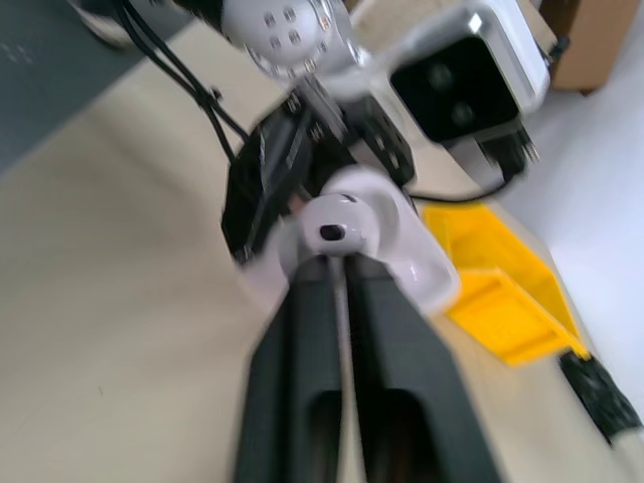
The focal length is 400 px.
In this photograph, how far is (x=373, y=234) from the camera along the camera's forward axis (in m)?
0.105

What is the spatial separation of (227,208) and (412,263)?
0.062 m

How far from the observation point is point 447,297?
0.127 m

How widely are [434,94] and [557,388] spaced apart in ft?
1.515

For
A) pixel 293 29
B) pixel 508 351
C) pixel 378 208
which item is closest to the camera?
pixel 378 208

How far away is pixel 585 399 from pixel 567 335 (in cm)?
17.2

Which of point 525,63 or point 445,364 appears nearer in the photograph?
point 445,364

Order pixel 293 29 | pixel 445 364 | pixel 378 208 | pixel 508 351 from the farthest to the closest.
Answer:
1. pixel 508 351
2. pixel 293 29
3. pixel 378 208
4. pixel 445 364

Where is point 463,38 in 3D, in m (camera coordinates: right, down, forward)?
(0.050, -0.069, 0.134)

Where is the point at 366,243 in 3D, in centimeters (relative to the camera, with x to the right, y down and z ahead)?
(1.3, 0.0, 10.1)

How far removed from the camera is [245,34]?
0.742 feet

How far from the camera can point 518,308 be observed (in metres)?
0.371

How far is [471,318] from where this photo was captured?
1.295 ft

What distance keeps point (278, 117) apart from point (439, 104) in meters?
0.063

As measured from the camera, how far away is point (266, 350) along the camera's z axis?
6.7cm

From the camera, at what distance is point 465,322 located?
399mm

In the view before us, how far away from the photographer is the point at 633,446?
1.681ft

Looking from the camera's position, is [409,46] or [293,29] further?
[293,29]

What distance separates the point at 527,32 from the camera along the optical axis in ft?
0.454

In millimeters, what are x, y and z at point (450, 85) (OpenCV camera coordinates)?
(49, -58, 145)

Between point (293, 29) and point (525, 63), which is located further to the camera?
point (293, 29)

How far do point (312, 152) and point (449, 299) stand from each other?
0.068 m

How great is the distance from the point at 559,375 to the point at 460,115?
18.92 inches
